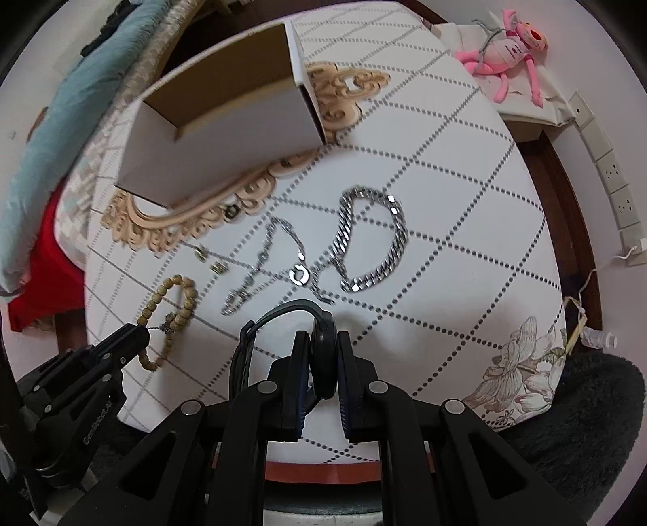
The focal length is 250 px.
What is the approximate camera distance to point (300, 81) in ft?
0.379

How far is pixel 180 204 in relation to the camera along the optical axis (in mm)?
215

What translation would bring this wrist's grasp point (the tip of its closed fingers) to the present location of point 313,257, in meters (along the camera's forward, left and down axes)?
(0.049, 0.007, -0.049)

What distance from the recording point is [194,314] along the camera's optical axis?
0.197 meters

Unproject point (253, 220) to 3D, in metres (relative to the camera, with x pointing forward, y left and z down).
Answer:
(0.192, 0.055, -0.044)

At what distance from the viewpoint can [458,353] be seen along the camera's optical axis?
148 millimetres

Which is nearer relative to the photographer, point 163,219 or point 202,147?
point 202,147

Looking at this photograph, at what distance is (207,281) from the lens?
0.197m

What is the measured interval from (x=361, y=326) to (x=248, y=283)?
91 mm

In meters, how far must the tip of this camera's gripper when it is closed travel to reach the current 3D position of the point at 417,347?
0.070

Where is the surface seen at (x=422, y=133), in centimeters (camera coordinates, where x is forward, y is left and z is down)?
(16.8, -8.2, -11.5)

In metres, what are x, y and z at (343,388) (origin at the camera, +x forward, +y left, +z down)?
(0.078, -0.007, 0.038)

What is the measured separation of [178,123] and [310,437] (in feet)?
1.181

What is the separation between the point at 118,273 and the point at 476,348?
1.223 feet

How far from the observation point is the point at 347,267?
0.563 feet

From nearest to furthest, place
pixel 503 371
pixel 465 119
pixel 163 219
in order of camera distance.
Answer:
pixel 503 371 < pixel 465 119 < pixel 163 219

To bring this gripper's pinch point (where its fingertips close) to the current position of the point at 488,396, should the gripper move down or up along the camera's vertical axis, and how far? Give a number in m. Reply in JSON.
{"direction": "down", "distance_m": 0.053}

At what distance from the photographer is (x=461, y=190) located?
0.157 m

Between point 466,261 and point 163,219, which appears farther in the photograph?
point 163,219

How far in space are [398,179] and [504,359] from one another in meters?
0.155

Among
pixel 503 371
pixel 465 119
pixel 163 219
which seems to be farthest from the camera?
pixel 163 219

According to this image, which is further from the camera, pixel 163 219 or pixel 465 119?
pixel 163 219

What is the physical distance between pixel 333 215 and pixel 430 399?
0.151 m

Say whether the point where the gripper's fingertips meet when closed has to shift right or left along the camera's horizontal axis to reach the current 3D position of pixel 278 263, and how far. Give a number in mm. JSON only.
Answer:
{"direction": "left", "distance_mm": 33}

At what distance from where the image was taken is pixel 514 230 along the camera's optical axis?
5.67 inches

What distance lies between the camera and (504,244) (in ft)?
0.478

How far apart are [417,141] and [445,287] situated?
11.5 centimetres
